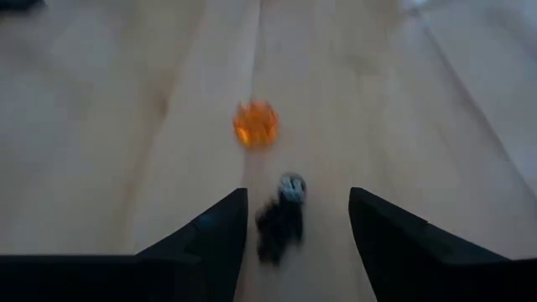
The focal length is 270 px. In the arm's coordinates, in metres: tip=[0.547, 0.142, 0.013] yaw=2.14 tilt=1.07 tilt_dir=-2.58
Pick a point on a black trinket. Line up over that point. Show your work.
Black trinket: pixel (281, 216)
Spot straight below the gripper: (293, 210)
Error right in the picture ≈ -0.006 m
Error up in the picture ≈ -0.003 m
Picture right, in the arm's axes = (cos(yaw), sin(yaw)) = (cos(2.14), sin(2.14)) = (-0.539, 0.842)
Picture up, in the arm's axes = (-sin(yaw), cos(yaw)) = (-0.842, -0.539)
Move = error right × picture right + error up × picture up = -0.006 × (-0.539, 0.842) + (-0.003) × (-0.842, -0.539) = (0.006, -0.003) m
Goal = tip + move = (0.547, 0.142) + (0.006, -0.003) = (0.553, 0.139) m
Distance to move = √(0.006² + (-0.003)²) = 0.007 m
Lined up already (within 0.02 m)? 0.007 < 0.02, so yes
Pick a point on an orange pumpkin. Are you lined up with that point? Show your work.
Orange pumpkin: pixel (255, 124)
Spot straight below the gripper: (293, 210)
Error right in the picture ≈ -0.018 m
Error up in the picture ≈ 0.046 m
Picture right, in the arm's axes = (cos(yaw), sin(yaw)) = (cos(2.14), sin(2.14)) = (-0.539, 0.842)
Picture up, in the arm's axes = (-sin(yaw), cos(yaw)) = (-0.842, -0.539)
Move = error right × picture right + error up × picture up = -0.018 × (-0.539, 0.842) + 0.046 × (-0.842, -0.539) = (-0.029, -0.040) m
Goal = tip + move = (0.547, 0.142) + (-0.029, -0.040) = (0.518, 0.102) m
Distance to move = √((-0.029)² + (-0.040)²) = 0.049 m
Lined up (within 0.02 m)? 0.049 ≥ 0.02, so no
